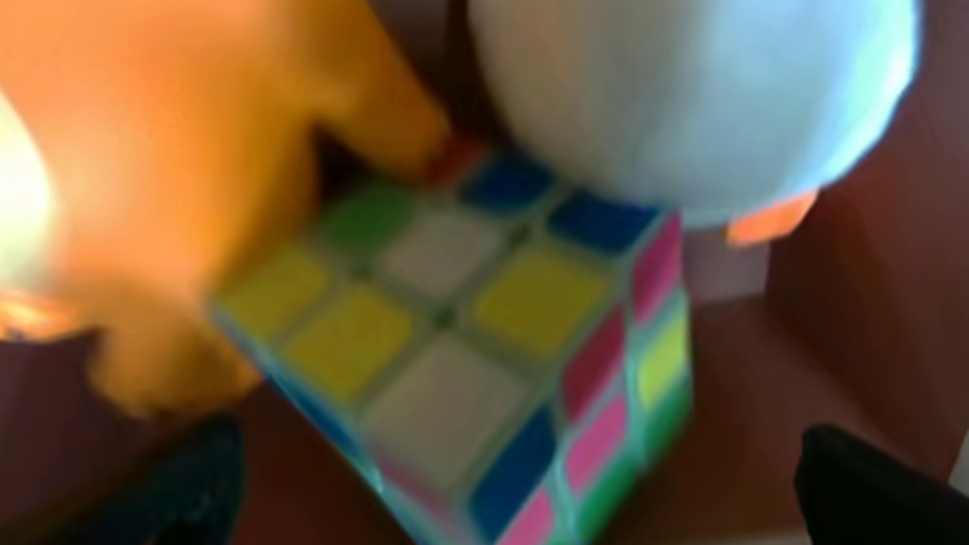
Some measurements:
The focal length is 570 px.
Prompt: In a horizontally mirrored copy of this shot, the orange toy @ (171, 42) sits on which side of the colour cube @ (462, 326), left or right?
Response: right

Prompt: Moving your eyes downward from the top of the picture, which do you hit first: the colour cube @ (462, 326) or the orange toy?
Response: the orange toy

Prompt: If I rotate the picture 270 degrees clockwise, is the gripper below or above the orange toy?
Response: above

